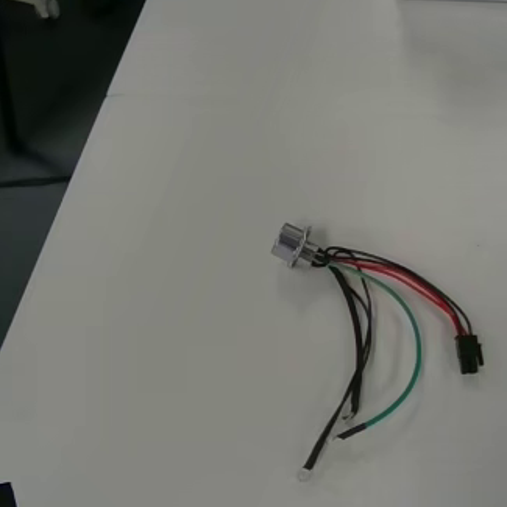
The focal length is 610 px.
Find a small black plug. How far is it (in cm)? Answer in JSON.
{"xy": [468, 353], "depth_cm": 41.8}
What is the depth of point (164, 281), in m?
0.483
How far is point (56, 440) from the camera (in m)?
0.435
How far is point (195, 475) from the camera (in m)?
0.411
